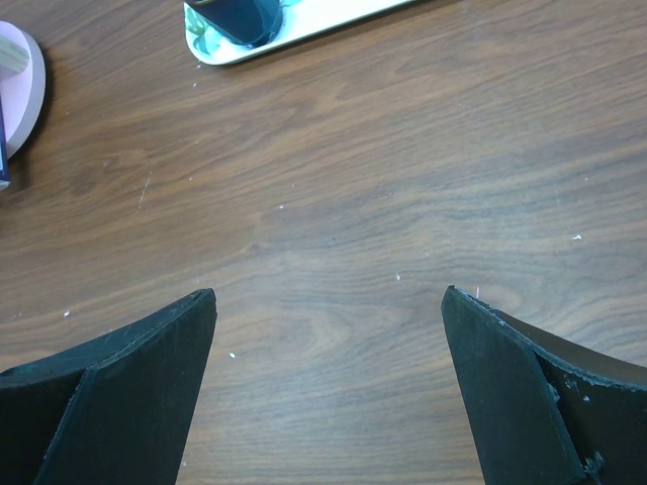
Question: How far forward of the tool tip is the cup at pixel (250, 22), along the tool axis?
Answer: 28.2 cm.

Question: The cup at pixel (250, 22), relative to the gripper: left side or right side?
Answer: Left.

